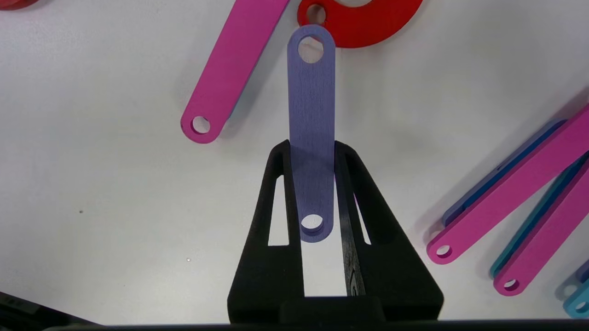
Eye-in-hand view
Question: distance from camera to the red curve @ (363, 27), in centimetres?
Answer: 13.8 cm or so.

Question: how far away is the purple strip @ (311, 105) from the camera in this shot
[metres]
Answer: Somewhere near 0.116 m.

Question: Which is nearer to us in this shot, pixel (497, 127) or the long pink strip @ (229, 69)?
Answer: The long pink strip @ (229, 69) is nearer the lens.

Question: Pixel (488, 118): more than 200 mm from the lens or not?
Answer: No

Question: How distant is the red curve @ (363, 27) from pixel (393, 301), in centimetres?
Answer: About 12.0 cm apart.

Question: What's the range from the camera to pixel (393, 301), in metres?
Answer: Around 0.065 m.

